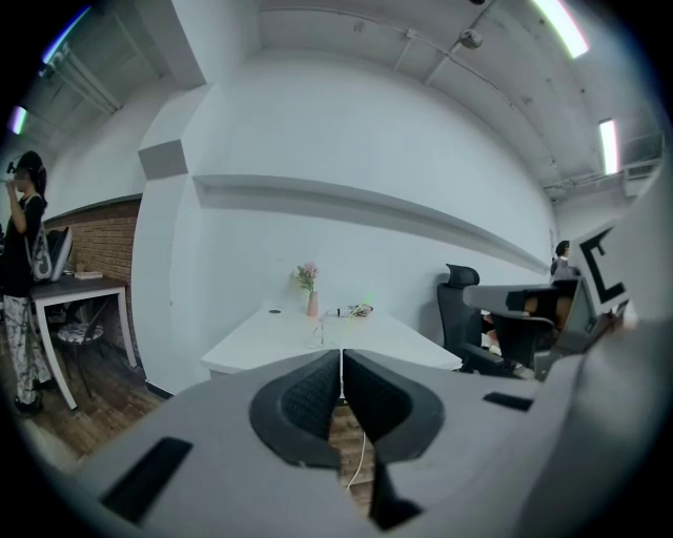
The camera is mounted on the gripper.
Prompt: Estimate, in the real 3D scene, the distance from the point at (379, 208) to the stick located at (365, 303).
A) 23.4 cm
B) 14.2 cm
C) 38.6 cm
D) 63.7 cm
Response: D

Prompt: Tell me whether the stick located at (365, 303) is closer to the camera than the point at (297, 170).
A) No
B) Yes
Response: A

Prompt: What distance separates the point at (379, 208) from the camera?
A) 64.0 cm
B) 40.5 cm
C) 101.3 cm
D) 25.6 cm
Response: C

